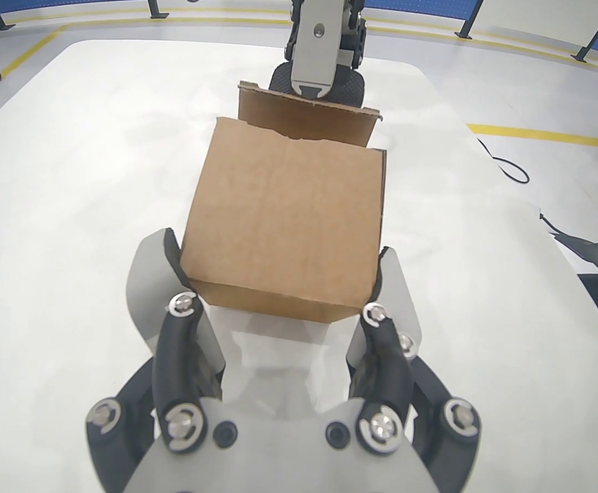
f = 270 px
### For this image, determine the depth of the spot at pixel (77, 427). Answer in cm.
Roughly 12.3 centimeters

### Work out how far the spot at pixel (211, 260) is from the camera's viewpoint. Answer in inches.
Roughly 4.0 inches

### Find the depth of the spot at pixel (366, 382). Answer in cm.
Roughly 7.7 centimeters

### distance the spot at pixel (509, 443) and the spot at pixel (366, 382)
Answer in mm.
Roughly 149 millimeters

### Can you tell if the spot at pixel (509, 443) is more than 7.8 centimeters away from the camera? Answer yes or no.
Yes

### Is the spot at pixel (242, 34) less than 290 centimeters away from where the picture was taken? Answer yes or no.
Yes

